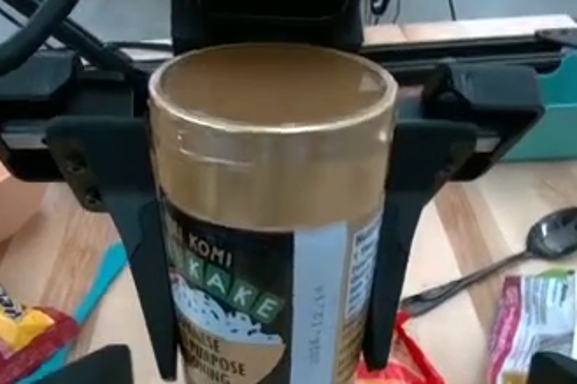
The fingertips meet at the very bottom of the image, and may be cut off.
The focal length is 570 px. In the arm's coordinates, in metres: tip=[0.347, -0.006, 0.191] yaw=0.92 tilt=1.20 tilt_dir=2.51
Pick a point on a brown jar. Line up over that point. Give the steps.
Brown jar: pixel (274, 239)
Spot straight below the gripper: below the picture
Error right in the picture ≈ -0.012 m
Error up in the picture ≈ 0.032 m
Picture right, in the arm's axes = (cos(yaw), sin(yaw)) = (cos(0.92), sin(0.92)) = (0.606, 0.796)
Picture up, in the arm's axes = (-sin(yaw), cos(yaw)) = (-0.796, 0.606)
Move = error right × picture right + error up × picture up = -0.012 × (0.606, 0.796) + 0.032 × (-0.796, 0.606) = (-0.033, 0.010) m
Goal = tip + move = (0.347, -0.006) + (-0.033, 0.010) = (0.314, 0.004) m
Length of the move = √((-0.033)² + 0.010²) = 0.034 m
Already lined up (within 0.02 m)? 0.034 ≥ 0.02, so no
